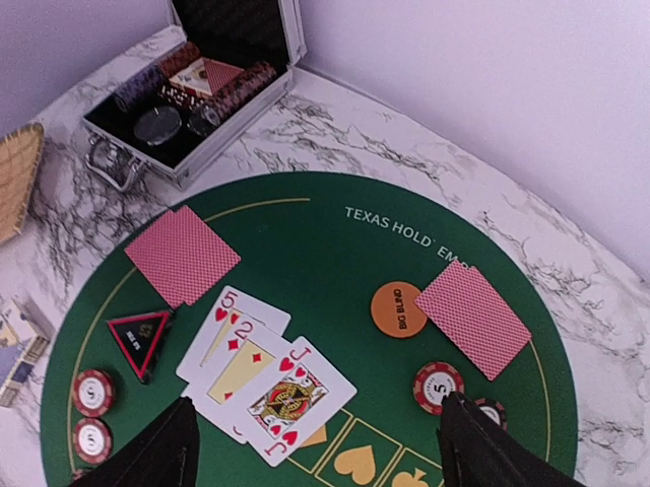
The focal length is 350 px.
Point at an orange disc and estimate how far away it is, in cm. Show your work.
Position in the image: (398, 317)
Opposite edges: (390, 282), (405, 337)
Span in pixels = √((405 − 390)² + (337 − 282)²) = 57 px
Real span ≈ 4.8 cm
Depth = focal length × real span / span in pixels = 350 × 4.8 / 57 = 29.5 cm
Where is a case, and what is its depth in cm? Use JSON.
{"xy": [238, 32], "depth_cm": 40.1}
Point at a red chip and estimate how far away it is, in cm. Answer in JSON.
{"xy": [93, 390], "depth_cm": 22.8}
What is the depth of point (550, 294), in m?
0.290
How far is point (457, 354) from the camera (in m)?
0.262
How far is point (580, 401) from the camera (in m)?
0.235
